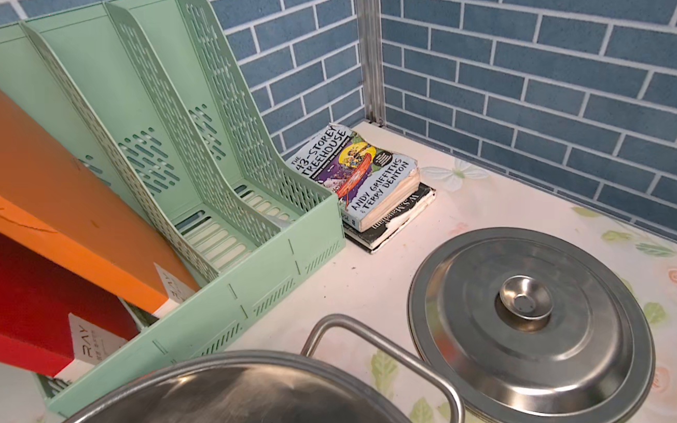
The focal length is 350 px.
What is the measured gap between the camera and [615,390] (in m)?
0.301

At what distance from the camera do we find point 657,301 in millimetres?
362

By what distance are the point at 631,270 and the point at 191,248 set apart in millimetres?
537

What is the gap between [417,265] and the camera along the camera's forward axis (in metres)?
0.452

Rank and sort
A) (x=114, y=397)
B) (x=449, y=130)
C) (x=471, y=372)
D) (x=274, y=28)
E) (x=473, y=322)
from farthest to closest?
1. (x=449, y=130)
2. (x=274, y=28)
3. (x=473, y=322)
4. (x=471, y=372)
5. (x=114, y=397)

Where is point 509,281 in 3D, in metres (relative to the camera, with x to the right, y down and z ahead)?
(0.200, 0.077, 0.381)

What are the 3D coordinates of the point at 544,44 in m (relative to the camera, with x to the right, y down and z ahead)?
(0.299, -0.224, 0.484)

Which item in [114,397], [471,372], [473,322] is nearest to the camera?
[114,397]

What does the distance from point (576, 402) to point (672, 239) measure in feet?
1.185

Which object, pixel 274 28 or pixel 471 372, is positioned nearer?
pixel 471 372

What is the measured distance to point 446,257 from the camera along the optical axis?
0.449m

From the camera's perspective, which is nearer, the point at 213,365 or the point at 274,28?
the point at 213,365

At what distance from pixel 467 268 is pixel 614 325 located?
16.8 centimetres

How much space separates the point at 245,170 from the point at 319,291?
0.267 meters

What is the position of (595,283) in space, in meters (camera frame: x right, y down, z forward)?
(0.309, 0.081, 0.378)

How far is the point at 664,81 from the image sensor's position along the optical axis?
402mm

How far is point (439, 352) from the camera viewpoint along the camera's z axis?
0.357m

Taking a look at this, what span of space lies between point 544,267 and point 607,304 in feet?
0.247

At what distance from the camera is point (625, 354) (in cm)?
32.1

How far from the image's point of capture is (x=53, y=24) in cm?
42.4

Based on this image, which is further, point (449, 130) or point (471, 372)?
point (449, 130)

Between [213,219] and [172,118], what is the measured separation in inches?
6.10

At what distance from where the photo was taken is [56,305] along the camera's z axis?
35.4cm
